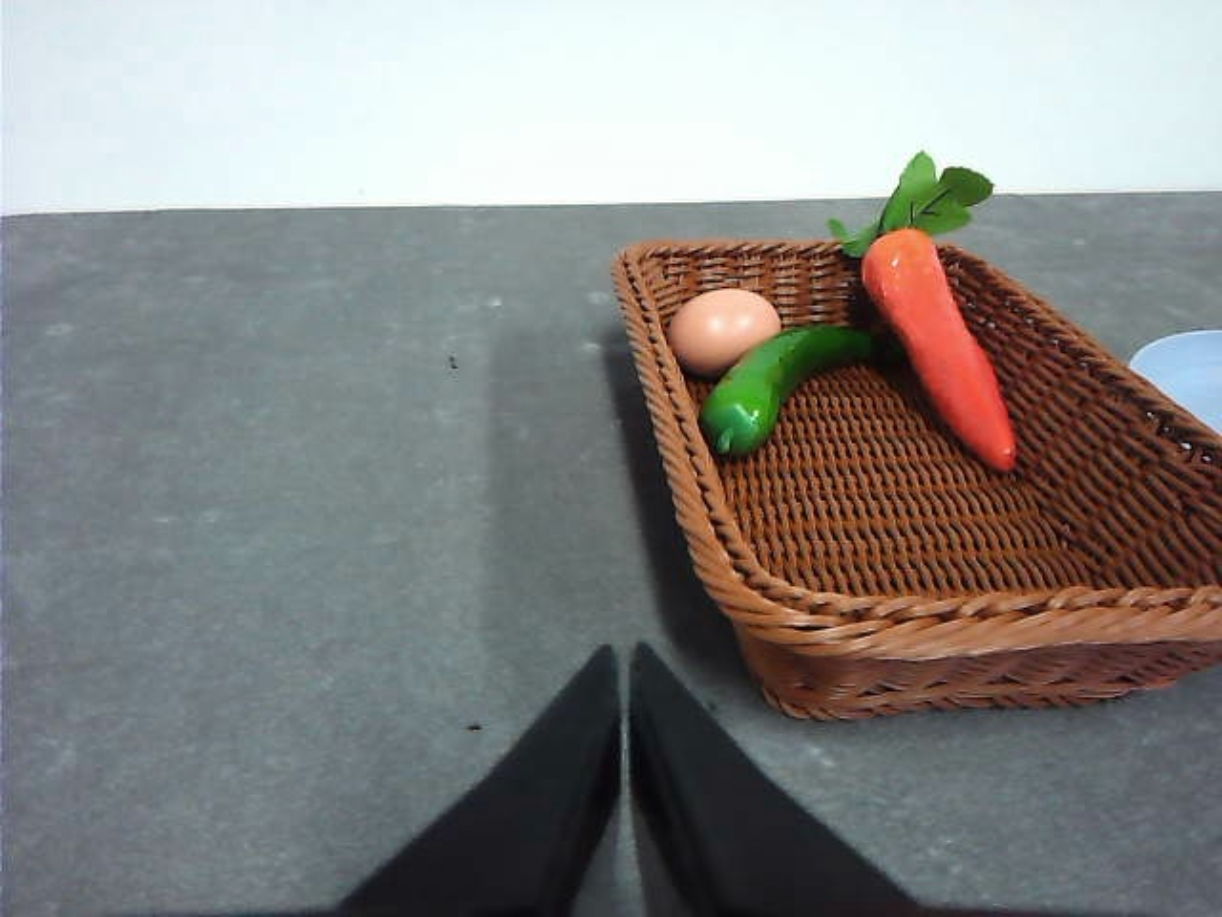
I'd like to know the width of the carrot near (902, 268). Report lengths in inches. Looks like 1.2 in.
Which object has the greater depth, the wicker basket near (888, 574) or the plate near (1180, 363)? I'd go with the plate.
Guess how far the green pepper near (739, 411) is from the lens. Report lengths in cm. 35.7 cm from the camera.
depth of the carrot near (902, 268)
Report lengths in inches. About 16.7 in.
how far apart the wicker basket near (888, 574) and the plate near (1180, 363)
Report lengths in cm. Looks like 24.8 cm.
